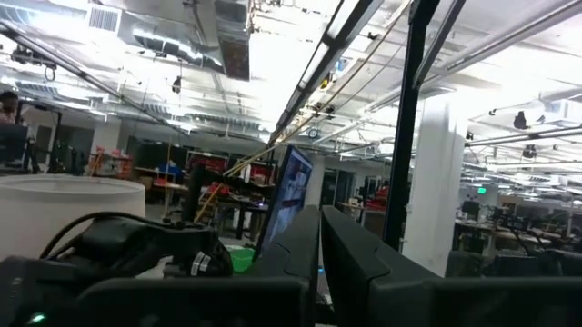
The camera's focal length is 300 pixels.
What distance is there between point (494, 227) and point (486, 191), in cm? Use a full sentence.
The straight-line distance between point (494, 227) and point (486, 191) is 60 cm.
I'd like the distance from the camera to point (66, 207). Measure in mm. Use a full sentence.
The range from the camera to point (66, 207) is 403 mm.
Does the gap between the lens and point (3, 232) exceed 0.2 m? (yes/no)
Yes.
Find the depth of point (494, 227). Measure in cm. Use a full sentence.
The estimated depth of point (494, 227) from the camera is 458 cm.
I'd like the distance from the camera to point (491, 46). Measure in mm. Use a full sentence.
The camera sees point (491, 46) at a depth of 2412 mm.
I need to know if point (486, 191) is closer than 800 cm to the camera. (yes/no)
Yes.
